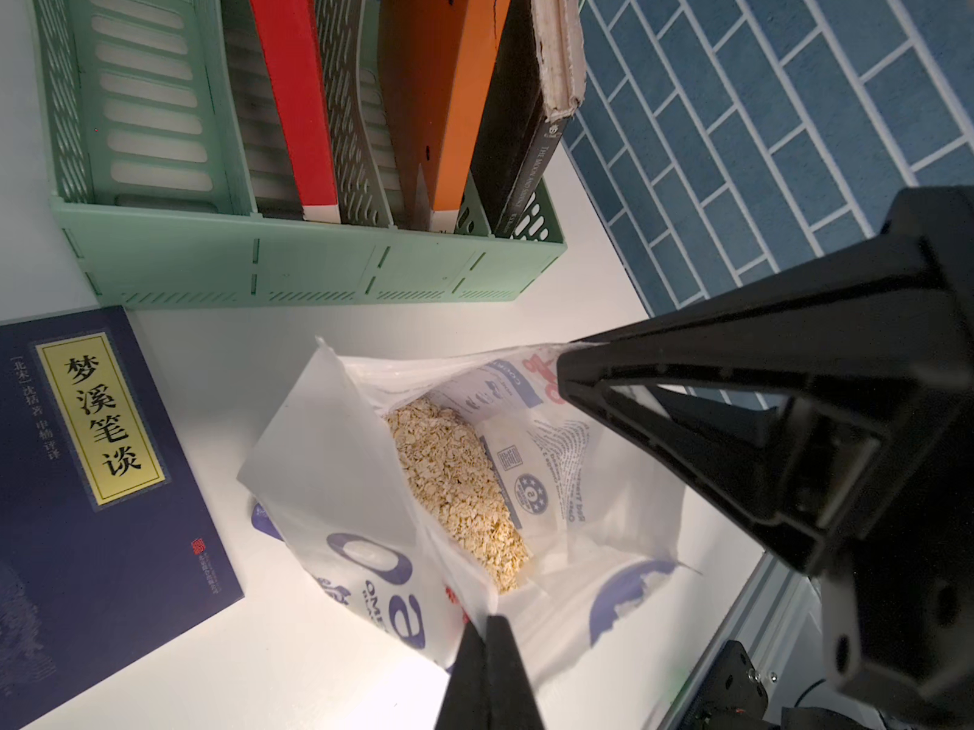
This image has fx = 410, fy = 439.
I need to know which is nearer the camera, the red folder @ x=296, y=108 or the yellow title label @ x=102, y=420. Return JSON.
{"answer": "red folder"}
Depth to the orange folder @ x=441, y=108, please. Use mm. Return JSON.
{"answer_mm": 229}
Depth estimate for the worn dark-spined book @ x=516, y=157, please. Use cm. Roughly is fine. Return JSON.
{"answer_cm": 25}
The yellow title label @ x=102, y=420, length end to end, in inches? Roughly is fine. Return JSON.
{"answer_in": 4}
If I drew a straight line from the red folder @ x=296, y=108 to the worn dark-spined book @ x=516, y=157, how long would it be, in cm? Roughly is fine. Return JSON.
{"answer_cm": 12}
